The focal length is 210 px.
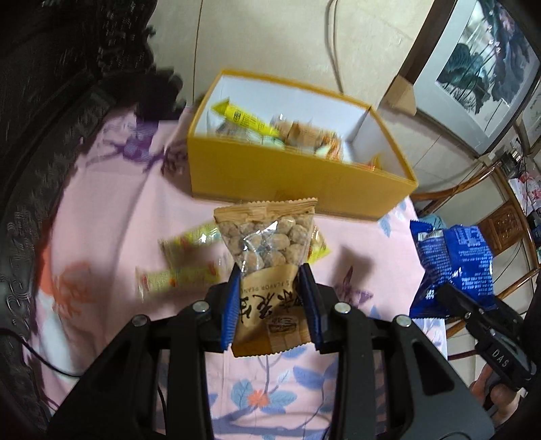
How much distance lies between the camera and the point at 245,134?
0.317 metres

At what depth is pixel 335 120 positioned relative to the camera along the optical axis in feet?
1.349

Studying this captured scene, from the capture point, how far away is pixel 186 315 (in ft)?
0.232

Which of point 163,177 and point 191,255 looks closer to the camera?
point 191,255

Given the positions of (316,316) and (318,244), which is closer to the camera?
(316,316)

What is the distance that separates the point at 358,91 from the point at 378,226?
1.114 ft

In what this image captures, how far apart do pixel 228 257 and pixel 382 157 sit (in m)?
0.323

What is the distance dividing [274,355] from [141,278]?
18.0 centimetres

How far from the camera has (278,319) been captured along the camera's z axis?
0.104 metres

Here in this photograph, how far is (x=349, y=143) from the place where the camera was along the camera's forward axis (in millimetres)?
460

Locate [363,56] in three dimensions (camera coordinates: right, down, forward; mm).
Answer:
(215, -364, 332)

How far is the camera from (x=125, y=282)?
202 millimetres

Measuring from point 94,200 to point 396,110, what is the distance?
0.734 metres

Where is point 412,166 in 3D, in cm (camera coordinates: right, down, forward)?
(56.1, -19.4, 65.9)

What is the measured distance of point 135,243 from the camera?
0.230 meters

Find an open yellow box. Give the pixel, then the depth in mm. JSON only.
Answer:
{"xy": [287, 176], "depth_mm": 249}

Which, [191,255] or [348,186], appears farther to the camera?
[348,186]

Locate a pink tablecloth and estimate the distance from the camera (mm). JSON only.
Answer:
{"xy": [101, 220], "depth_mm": 235}

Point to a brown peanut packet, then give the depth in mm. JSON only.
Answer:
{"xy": [267, 244], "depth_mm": 116}

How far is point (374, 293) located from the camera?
277 millimetres
